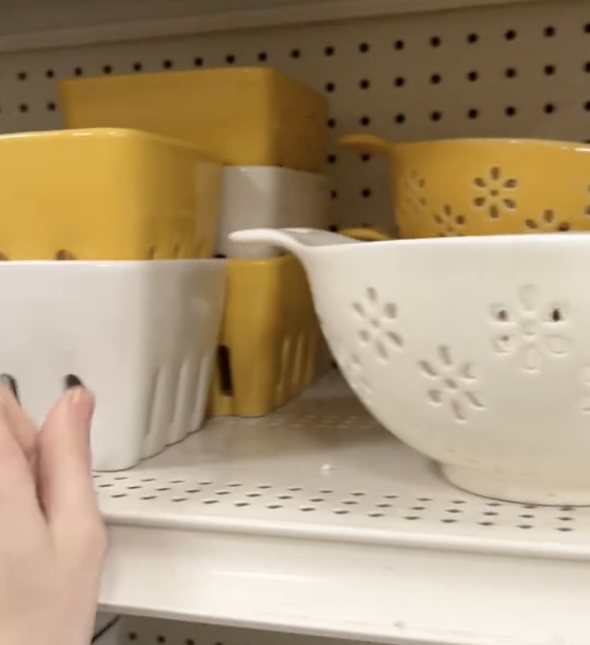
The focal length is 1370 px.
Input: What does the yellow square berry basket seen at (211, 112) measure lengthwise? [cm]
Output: 13.2 cm.
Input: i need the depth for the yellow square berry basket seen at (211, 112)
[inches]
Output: 26.5 in.
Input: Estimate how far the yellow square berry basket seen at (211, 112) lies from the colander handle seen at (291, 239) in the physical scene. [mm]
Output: 151 mm.
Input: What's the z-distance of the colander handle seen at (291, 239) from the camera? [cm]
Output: 54.5 cm.
